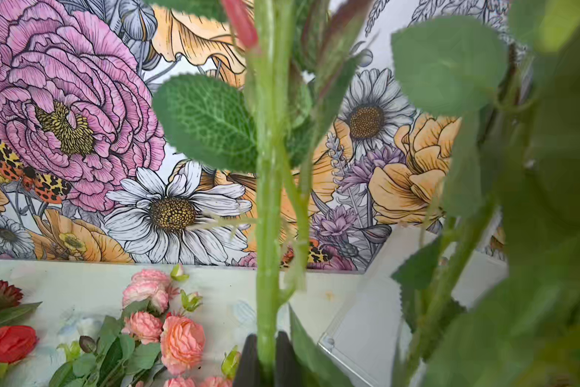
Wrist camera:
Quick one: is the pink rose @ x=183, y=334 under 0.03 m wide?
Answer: nope
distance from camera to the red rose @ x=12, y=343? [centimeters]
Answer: 39.9 cm
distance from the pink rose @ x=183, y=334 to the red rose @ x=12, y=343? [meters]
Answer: 0.287 m
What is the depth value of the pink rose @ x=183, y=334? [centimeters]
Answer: 37.1 cm
